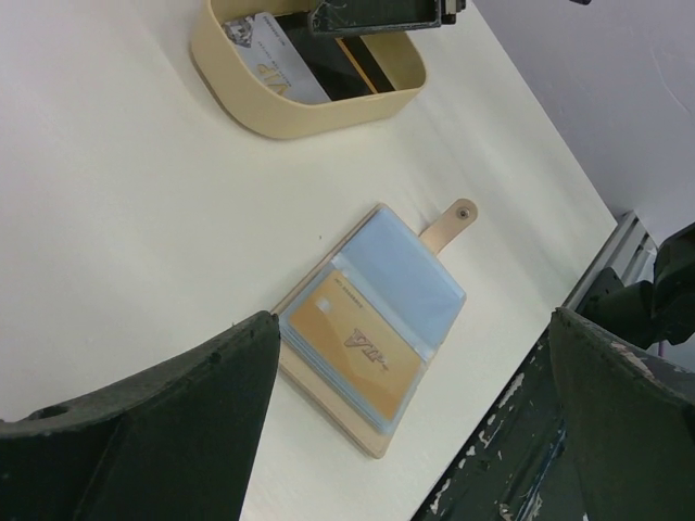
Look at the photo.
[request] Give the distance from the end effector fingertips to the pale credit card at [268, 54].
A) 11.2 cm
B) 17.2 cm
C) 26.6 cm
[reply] C)
